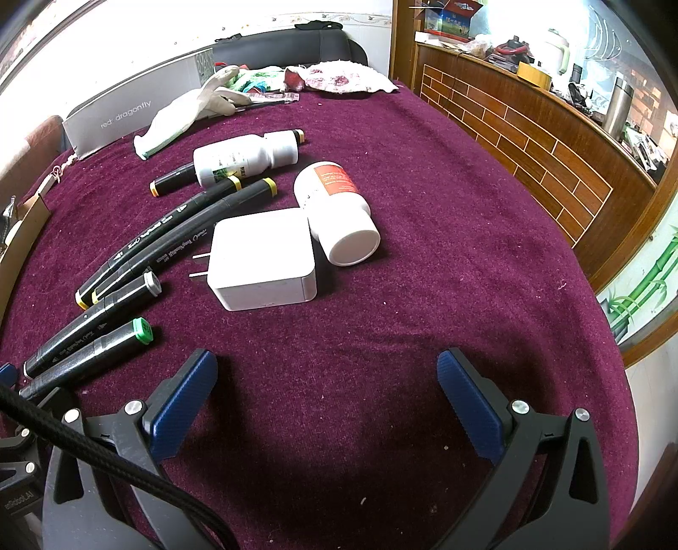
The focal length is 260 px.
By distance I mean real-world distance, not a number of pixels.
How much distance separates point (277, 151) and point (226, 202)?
0.058 meters

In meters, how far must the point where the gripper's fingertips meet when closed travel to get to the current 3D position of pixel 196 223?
0.107

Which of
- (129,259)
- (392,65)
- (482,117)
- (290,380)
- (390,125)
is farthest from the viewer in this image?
(392,65)

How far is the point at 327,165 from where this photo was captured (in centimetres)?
13.7

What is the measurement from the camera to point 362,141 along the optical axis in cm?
22.1

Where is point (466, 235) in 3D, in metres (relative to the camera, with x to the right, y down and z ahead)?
(0.091, -0.028, 0.151)

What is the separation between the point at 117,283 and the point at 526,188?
2.933ft

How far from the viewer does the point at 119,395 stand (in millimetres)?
94

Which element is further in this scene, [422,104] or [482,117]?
[482,117]

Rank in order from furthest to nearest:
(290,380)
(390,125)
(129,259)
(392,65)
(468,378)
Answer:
(392,65)
(390,125)
(129,259)
(290,380)
(468,378)

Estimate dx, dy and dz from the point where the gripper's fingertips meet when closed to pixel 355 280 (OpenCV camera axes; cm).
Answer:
(1.4, -3.5, 0.4)

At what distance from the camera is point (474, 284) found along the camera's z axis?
5.13 inches

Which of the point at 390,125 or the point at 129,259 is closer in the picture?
the point at 129,259

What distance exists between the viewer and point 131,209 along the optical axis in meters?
0.179

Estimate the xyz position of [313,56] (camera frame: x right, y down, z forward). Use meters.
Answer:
(-0.062, -1.145, 0.984)

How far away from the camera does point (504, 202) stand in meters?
0.166

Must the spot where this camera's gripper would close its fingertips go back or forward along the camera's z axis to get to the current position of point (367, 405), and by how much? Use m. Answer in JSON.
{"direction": "back", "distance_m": 0.030}

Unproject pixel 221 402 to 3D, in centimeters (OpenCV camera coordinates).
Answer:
(-4.5, 5.5, 9.9)

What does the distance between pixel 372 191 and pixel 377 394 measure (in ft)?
0.438

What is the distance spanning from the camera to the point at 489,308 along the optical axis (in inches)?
4.77

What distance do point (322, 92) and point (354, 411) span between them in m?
0.405

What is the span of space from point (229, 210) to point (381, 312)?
0.108 metres

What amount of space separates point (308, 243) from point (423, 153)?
167mm

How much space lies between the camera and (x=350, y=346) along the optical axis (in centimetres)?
11.4

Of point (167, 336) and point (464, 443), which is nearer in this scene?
point (464, 443)

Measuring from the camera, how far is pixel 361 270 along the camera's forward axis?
0.451 feet

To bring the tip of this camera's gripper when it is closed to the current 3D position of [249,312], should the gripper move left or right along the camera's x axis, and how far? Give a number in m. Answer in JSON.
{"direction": "left", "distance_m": 0.039}
